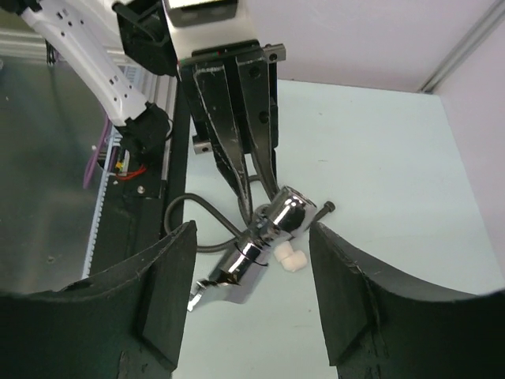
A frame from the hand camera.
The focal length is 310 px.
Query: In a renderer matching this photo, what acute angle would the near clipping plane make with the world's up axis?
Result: 64 degrees.
